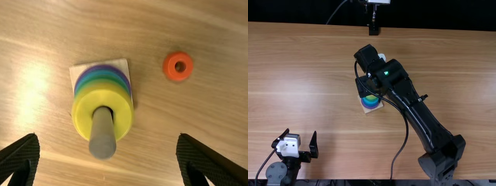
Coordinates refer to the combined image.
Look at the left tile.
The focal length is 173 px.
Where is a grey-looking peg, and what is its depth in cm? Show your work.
Location: (102, 135)
Opposite edges: (91, 132), (114, 132)
Span in the image = 114 - 91 = 23 px
True span ≈ 1.3 cm
Distance from the camera = focal length * true span / span in the image = 173 * 1.3 / 23 = 9.8 cm
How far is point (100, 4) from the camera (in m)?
0.254
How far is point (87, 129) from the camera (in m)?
0.131
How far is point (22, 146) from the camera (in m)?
0.078
